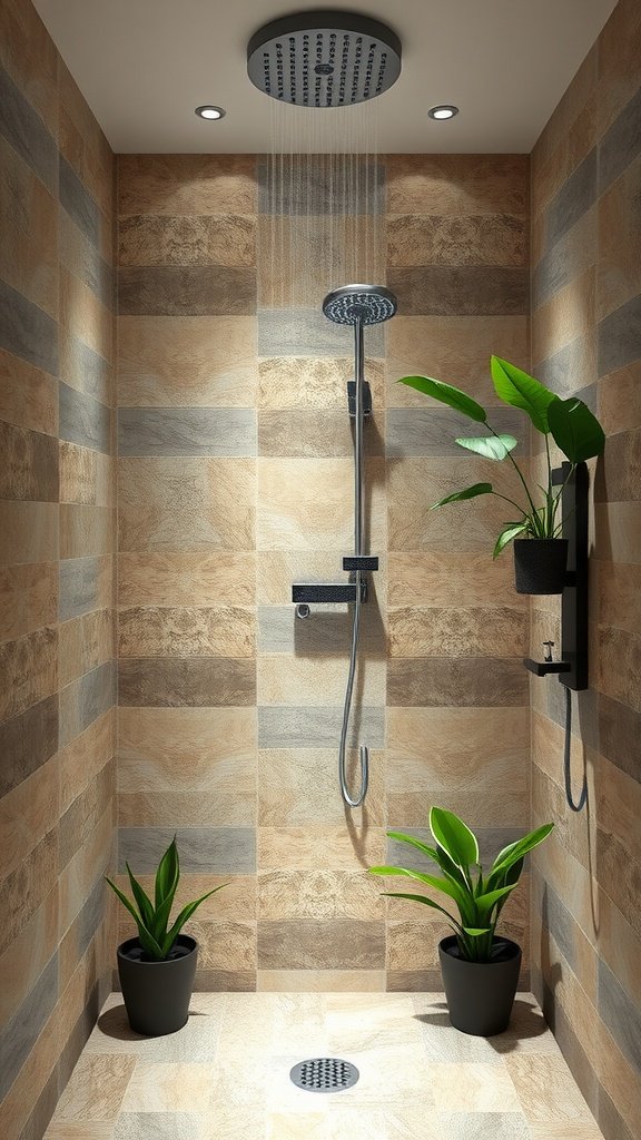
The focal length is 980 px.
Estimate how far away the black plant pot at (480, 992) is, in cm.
255.3
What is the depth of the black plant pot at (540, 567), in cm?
223.6
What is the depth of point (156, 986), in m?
2.56
